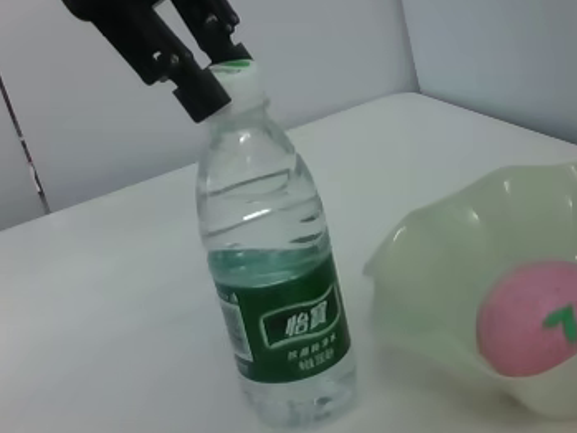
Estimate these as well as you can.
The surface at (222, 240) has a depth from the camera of 46.1 cm.
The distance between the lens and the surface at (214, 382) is 55.5 cm.
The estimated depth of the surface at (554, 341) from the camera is 44.0 cm.
